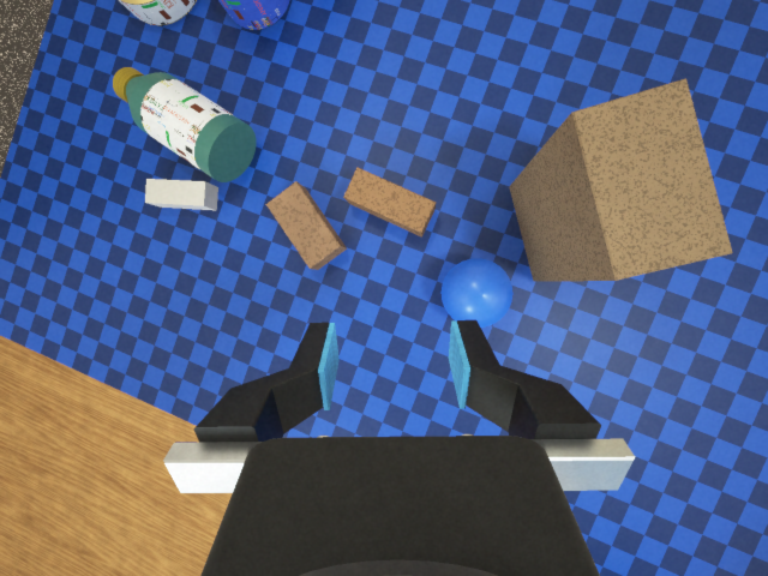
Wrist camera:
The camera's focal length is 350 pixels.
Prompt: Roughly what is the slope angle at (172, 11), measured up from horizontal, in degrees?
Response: 90

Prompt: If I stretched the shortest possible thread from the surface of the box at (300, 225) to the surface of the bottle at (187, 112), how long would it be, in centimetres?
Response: 4.9

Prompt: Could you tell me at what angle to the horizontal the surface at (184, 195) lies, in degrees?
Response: 0

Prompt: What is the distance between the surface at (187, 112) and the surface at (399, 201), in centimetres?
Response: 18.8

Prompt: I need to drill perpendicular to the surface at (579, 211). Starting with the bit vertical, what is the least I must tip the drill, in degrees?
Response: 90

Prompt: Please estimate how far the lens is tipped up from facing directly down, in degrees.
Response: 7

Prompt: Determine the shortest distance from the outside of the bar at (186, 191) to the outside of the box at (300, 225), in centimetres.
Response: 6.3

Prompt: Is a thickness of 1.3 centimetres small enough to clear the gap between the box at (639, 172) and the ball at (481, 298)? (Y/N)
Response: Y

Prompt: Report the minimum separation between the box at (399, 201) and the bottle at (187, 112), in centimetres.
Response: 10.5

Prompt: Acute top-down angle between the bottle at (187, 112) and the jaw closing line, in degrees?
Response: 35

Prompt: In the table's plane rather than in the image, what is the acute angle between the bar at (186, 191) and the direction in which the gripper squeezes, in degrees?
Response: 6

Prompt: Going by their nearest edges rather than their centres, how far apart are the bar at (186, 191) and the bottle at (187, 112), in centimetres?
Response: 0.8

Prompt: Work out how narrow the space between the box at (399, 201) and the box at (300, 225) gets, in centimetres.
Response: 2.6

